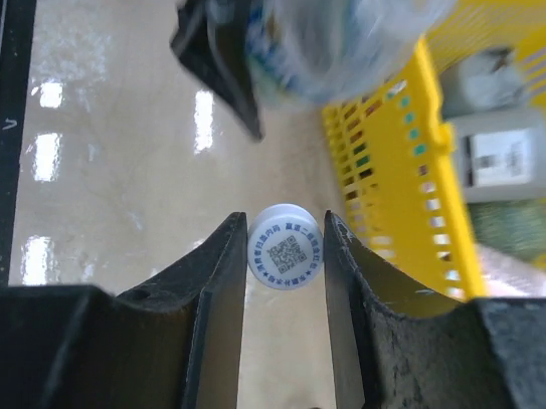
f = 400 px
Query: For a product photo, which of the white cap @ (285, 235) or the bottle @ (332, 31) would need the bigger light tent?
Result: the bottle
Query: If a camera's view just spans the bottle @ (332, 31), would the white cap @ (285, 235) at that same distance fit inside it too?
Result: yes
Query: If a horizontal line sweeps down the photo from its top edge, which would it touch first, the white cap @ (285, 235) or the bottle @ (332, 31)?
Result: the bottle
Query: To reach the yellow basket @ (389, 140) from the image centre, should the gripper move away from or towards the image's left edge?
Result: away from
